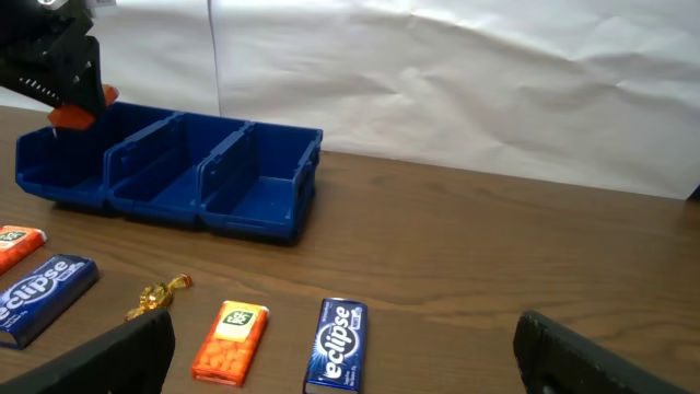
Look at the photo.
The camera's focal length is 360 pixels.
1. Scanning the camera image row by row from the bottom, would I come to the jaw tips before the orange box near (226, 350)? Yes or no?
No.
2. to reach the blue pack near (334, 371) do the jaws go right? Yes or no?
No.
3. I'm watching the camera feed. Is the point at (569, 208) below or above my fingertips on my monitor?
Above.
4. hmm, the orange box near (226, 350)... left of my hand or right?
Left.
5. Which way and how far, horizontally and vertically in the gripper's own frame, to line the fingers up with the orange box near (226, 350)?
Left: 9.0 centimetres and down: 14.5 centimetres.
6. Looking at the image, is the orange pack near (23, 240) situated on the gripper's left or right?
Left.
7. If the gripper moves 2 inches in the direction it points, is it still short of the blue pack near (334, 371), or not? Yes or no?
Yes.
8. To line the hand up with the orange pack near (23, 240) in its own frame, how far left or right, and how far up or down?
Left: 30.9 centimetres and down: 11.8 centimetres.
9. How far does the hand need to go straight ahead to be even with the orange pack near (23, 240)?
19.7 centimetres.
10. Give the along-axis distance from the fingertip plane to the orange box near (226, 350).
10.2 centimetres.
